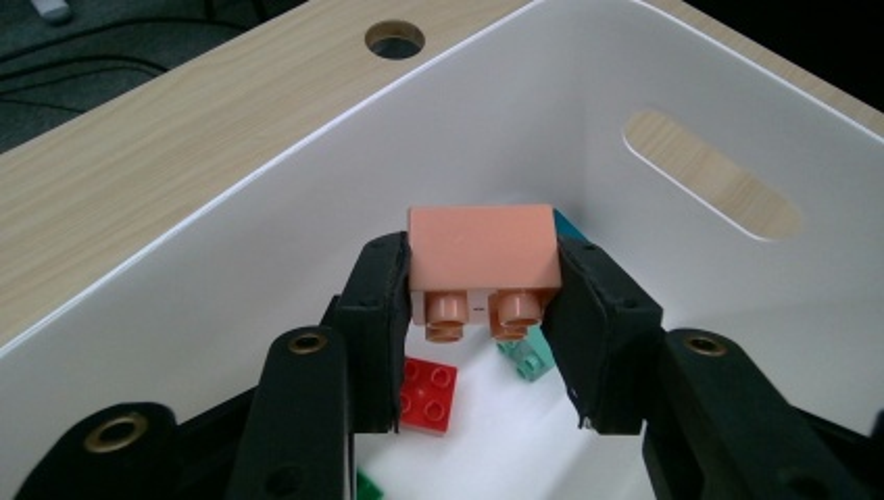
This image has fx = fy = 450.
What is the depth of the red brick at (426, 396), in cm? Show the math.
True span ≈ 3.1 cm
Opposite edges: (421, 429), (432, 363)
Span in the image = √((432 − 421)² + (429 − 363)²) = 67 px
Depth = focal length × true span ÷ span in the image = 450 × 3.1 ÷ 67 = 20.8 cm
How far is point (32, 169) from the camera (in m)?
0.289
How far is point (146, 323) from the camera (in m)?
0.125
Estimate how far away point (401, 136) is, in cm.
16.6
